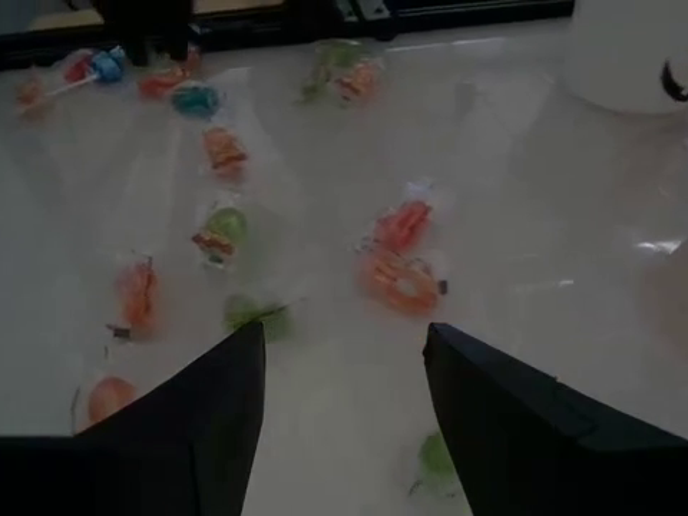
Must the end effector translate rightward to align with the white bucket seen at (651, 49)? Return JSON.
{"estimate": true}
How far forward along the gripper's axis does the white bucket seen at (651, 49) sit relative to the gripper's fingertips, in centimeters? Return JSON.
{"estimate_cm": 28.4}
